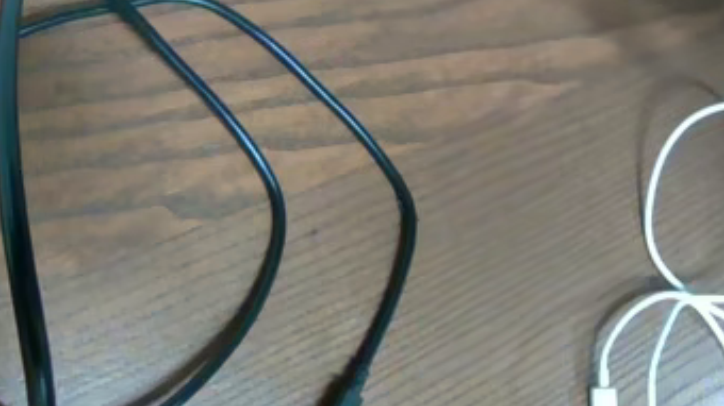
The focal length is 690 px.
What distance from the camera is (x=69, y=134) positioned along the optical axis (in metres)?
0.214

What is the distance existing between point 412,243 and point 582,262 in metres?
0.093

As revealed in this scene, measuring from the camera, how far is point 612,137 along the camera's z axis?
1.125 feet

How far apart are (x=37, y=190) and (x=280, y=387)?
0.104 m

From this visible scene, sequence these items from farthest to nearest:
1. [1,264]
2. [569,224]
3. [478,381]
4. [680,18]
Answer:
1. [680,18]
2. [569,224]
3. [478,381]
4. [1,264]

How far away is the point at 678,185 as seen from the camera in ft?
1.188

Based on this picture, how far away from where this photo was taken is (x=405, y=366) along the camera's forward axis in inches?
10.38

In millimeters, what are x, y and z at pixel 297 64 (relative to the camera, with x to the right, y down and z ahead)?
(-25, -51, 258)

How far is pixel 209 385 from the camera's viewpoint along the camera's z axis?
0.735 feet

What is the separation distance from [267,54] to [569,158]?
15.1cm

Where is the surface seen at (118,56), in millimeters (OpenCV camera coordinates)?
(-82, -49, 227)

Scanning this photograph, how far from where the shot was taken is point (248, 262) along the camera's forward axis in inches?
9.38

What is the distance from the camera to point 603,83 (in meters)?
0.347

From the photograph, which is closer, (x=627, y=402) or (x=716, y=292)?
(x=627, y=402)

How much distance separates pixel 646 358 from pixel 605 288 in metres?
0.039

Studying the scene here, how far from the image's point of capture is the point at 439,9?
30.2cm

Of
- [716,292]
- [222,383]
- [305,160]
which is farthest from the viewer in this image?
[716,292]

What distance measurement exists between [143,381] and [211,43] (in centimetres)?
11.9

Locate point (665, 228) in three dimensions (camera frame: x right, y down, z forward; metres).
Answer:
(0.146, 0.013, 0.352)

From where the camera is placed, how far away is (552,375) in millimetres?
300

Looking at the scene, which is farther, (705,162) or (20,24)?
(705,162)

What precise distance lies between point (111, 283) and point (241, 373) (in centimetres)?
5.3
